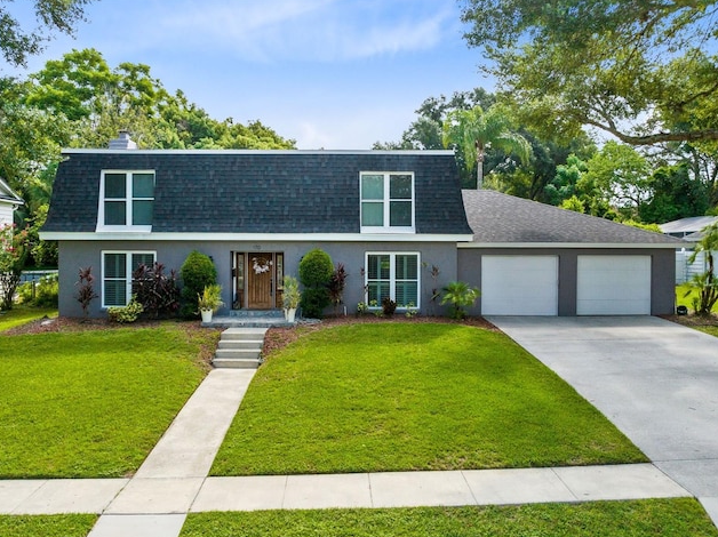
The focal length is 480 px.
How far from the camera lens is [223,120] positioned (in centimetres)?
4852

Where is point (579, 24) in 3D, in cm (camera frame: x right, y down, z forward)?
(564, -626, 1222)

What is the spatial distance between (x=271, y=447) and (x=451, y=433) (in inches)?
99.2

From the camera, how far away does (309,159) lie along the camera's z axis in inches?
585

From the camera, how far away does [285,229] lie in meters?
14.0

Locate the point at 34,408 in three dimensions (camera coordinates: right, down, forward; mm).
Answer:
(-5220, 2255, 7640)

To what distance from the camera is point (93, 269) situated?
14.1 meters

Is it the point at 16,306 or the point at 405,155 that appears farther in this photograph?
the point at 16,306

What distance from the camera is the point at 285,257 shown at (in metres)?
14.2

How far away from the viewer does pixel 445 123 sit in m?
30.4

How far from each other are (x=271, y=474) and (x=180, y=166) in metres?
11.4

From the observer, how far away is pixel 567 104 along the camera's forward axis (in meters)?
16.1

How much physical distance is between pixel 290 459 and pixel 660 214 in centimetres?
3983

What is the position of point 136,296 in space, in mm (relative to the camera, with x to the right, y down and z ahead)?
(-6378, 803, 13622)

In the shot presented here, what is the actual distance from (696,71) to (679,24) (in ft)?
4.95

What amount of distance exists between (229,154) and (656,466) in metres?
13.3

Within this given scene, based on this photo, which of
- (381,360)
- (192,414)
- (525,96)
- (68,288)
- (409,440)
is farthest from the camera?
(525,96)

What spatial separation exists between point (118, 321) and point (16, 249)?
7488mm

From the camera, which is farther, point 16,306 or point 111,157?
point 16,306

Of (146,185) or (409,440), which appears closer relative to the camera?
(409,440)

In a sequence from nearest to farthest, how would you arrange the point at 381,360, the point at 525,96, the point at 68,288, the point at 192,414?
the point at 192,414, the point at 381,360, the point at 68,288, the point at 525,96

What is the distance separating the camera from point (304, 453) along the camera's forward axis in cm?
629

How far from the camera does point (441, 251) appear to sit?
14.5 m
